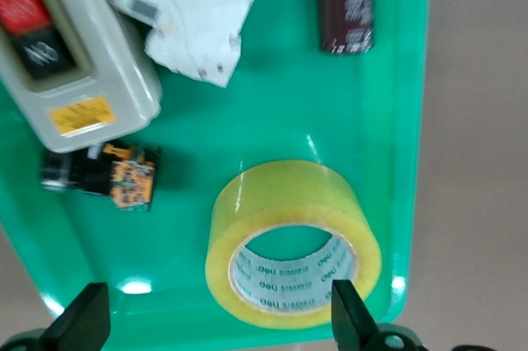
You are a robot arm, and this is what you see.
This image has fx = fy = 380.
Query: Quick one: left or right to line the gripper up with the tape?
Result: right
Query: For the gripper to distance itself from the green tray at column 295, row 102, does it need to move left or right?
Result: left
Query: To land on the tape, should the green tray at column 295, row 102 move up or down on screen?
Result: down
